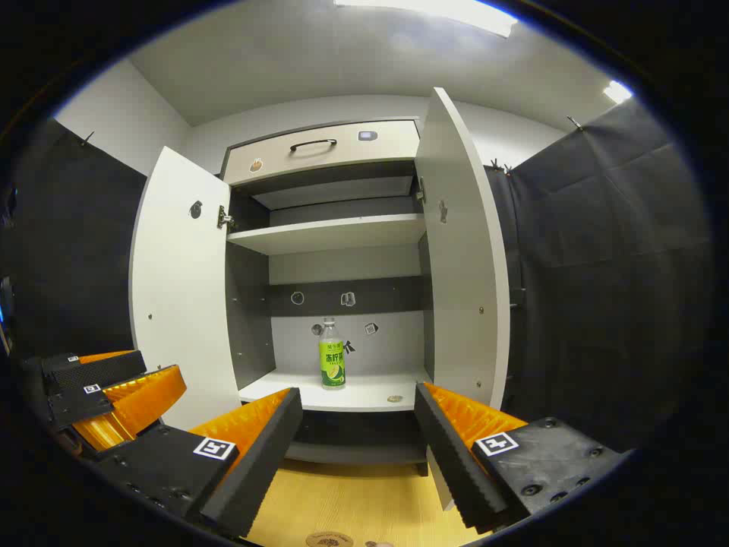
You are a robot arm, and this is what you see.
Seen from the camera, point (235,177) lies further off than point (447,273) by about 158 millimeters.
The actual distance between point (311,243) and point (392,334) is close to 385 millimeters.
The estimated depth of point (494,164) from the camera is 1161 millimeters.
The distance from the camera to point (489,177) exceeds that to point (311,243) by 480 millimeters.
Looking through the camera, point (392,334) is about 712 millimeters away.
